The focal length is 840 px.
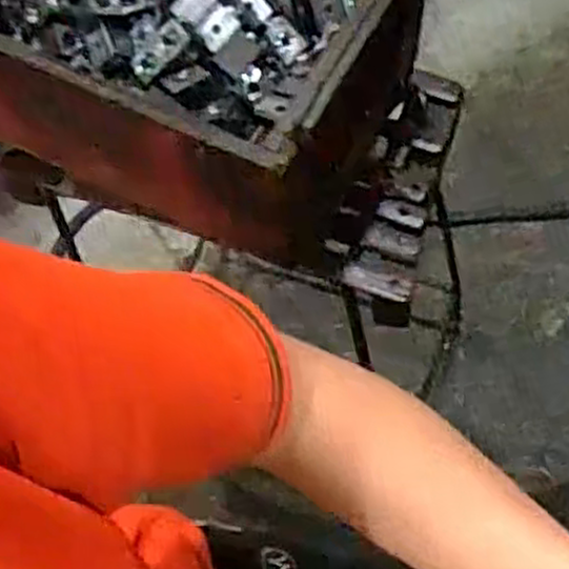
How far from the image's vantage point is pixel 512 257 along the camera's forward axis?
147.0 centimetres

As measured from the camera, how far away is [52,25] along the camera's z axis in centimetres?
65.8

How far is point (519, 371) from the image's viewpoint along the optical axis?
129.2 centimetres

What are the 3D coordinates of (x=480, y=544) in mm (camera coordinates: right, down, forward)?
(86, 114, 366)

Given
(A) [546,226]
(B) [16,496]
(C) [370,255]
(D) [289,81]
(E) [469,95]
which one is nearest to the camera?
(B) [16,496]

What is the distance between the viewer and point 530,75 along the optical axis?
165.2 centimetres

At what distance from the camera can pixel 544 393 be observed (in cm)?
133.8

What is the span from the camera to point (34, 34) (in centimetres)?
67.0

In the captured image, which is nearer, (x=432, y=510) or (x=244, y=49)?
(x=432, y=510)

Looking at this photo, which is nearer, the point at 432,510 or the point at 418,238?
the point at 432,510

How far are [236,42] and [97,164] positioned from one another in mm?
148

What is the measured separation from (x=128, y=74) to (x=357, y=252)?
0.234 meters

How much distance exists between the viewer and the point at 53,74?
23.85 inches

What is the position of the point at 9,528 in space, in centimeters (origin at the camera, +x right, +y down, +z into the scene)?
(-7.8, 7.0, 24.7)

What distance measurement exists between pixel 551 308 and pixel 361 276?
2.624 feet

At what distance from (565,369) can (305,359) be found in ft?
3.540

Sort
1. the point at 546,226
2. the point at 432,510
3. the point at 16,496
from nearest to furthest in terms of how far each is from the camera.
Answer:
the point at 16,496
the point at 432,510
the point at 546,226

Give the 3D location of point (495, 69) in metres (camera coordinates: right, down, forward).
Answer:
(0.432, -0.438, 1.695)

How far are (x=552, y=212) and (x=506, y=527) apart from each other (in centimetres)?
120.1

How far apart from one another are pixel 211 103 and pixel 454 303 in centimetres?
82.6

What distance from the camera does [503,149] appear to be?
5.361ft

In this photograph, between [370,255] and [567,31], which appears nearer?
[370,255]

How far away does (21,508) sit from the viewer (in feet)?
0.812
